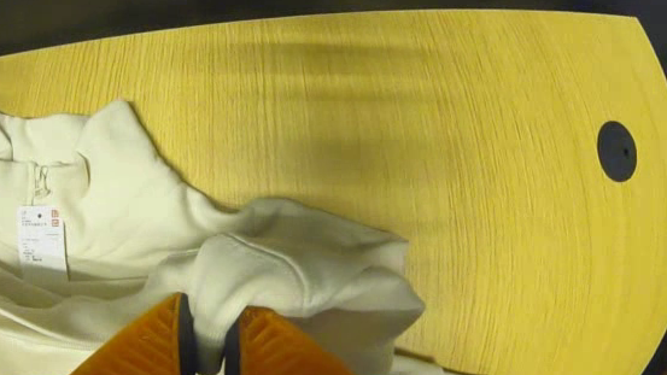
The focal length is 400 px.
The camera's distance to pixel <364, 175> is greater than its distance to pixel <257, 316> by 12 cm.
The camera depth at pixel <100, 115> is 21 cm.
The camera depth at pixel <290, 71> is 26 cm.
The photo places pixel <374, 207> at a depth of 25 cm.
